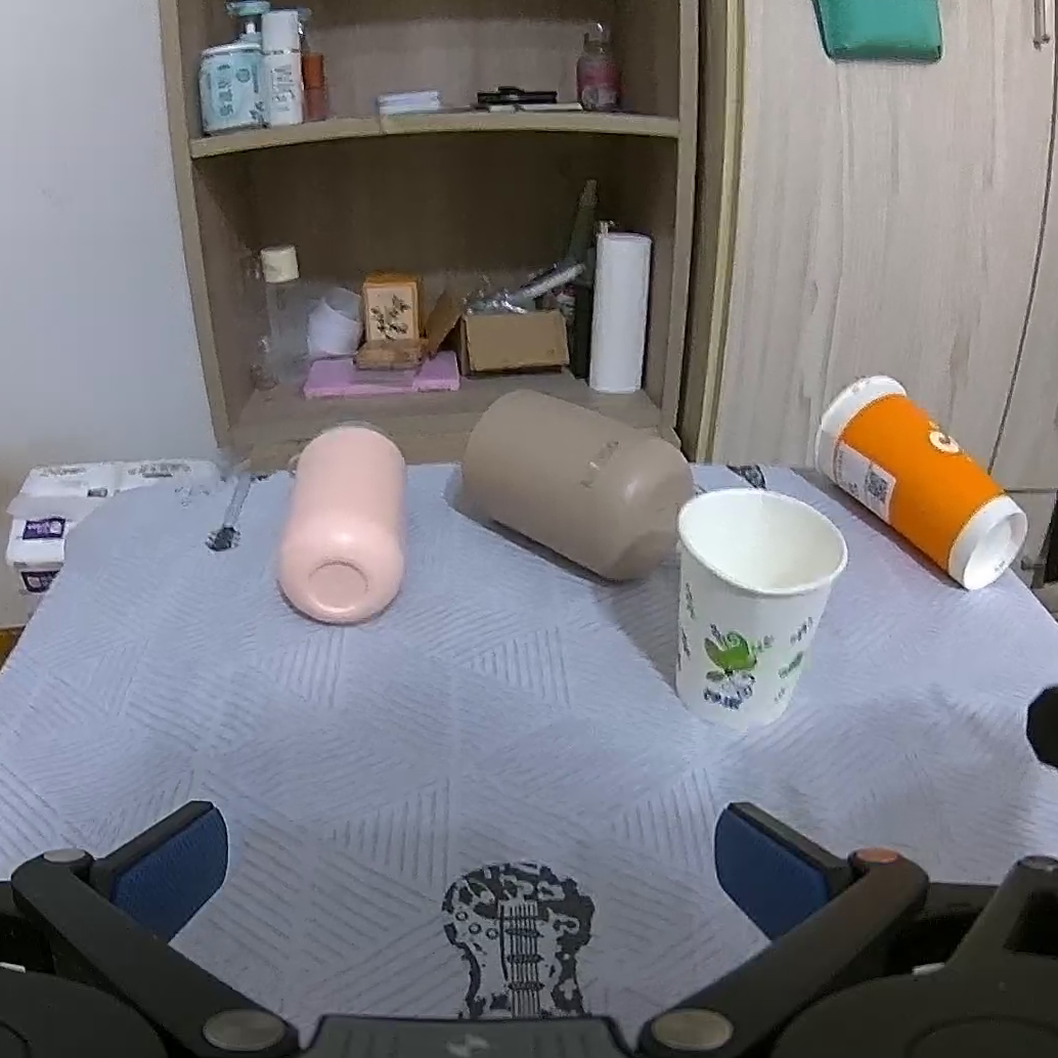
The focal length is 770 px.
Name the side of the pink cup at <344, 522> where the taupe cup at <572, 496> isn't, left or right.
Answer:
Left
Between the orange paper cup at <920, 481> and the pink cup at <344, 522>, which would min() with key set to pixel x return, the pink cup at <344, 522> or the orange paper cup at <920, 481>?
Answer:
The pink cup
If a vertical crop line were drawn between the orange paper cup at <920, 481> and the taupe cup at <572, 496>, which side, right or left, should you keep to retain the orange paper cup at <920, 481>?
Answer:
Right
